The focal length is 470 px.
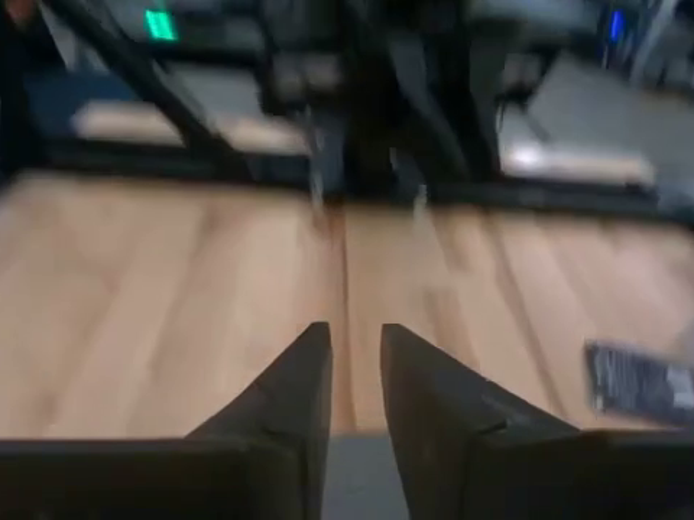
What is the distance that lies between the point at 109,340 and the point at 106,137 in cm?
28.8

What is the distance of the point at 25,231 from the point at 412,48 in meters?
0.361

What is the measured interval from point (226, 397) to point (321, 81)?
20.0 cm

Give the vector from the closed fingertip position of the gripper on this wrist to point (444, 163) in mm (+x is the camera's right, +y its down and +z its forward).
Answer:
(45, -67, 129)

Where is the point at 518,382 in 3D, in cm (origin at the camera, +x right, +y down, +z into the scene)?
(12.1, 8.6, 33.9)

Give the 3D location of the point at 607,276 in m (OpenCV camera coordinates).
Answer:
(0.244, 0.016, 0.454)

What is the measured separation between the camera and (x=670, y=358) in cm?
37.8

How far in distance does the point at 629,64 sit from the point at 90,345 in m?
5.000

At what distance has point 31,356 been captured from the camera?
0.298 metres

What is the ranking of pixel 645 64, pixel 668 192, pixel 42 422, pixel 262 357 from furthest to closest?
pixel 645 64, pixel 668 192, pixel 262 357, pixel 42 422

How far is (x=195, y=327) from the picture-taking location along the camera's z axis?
33.7 cm

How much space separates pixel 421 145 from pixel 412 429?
0.625 ft

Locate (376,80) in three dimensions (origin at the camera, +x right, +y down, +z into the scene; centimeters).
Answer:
(1.5, -9.6, 25.2)

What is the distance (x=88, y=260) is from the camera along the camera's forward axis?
37.6 cm

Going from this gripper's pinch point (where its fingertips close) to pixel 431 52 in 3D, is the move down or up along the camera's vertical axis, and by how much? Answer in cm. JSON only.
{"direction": "up", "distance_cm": 13.3}

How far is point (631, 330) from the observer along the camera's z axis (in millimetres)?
398

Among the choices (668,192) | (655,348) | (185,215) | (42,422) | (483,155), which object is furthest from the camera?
(668,192)

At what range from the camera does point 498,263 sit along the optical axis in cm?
44.6

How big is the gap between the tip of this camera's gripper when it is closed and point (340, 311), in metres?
0.262

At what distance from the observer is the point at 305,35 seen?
0.236 m

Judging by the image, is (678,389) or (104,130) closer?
(678,389)

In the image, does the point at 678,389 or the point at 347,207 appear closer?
the point at 678,389

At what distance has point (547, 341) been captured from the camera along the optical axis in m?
0.376

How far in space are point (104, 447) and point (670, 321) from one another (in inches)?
18.98

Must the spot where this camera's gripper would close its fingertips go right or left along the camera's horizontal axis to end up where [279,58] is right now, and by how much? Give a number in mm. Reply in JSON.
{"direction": "left", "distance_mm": 38}

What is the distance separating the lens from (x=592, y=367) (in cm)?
35.7
